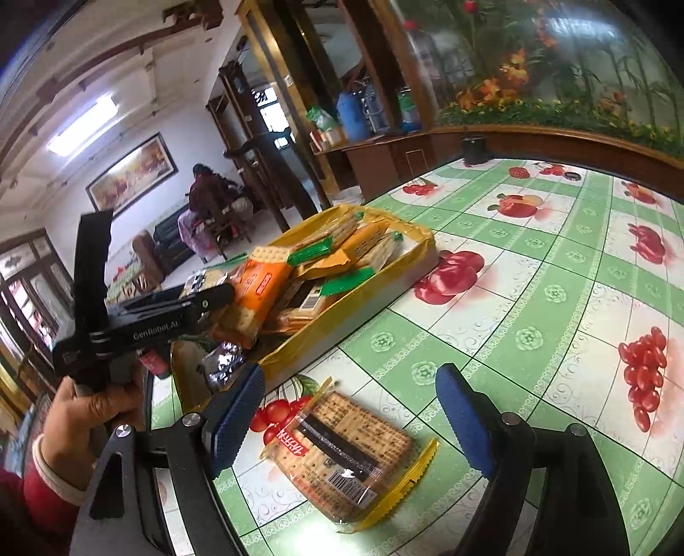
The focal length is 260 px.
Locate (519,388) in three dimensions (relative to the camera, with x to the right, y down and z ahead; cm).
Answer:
(11.1, 6.1, 13.7)

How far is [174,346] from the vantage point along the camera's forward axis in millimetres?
239

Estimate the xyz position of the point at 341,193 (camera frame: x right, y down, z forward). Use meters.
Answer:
(-0.060, -0.838, 2.080)

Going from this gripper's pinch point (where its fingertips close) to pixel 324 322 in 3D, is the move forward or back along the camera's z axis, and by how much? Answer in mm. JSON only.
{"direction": "forward", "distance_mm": 79}

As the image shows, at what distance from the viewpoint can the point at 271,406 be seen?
0.647 feet

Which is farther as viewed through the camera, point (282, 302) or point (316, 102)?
point (316, 102)

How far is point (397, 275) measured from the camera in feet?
0.76

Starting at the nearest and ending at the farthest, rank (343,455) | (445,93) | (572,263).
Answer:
1. (343,455)
2. (572,263)
3. (445,93)

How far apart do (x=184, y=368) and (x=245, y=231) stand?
326.3 centimetres

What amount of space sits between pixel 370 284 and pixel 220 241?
3418 millimetres

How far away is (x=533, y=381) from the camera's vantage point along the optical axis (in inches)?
5.30

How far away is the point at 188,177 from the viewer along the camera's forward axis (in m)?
3.91

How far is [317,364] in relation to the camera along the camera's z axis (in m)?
0.22

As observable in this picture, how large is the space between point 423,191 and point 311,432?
42.7 cm

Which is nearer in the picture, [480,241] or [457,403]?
[457,403]

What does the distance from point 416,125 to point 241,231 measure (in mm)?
2603

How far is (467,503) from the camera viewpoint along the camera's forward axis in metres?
0.10

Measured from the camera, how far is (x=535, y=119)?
73.5 centimetres

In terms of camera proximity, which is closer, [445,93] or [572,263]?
[572,263]

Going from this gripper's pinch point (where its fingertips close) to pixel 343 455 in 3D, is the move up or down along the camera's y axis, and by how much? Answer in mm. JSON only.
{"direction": "down", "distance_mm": 56}

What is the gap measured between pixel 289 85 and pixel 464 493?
240.0 cm

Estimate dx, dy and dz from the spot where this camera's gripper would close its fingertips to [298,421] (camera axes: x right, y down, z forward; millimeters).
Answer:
(-34, 47, 27)

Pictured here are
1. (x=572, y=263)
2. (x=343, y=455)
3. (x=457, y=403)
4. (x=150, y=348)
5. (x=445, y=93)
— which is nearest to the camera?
(x=457, y=403)

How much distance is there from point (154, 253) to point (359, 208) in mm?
4575

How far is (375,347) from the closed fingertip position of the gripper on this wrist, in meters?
0.09

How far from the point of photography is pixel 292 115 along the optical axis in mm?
1859

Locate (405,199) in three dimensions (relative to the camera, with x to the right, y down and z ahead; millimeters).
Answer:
(97, -164, 429)
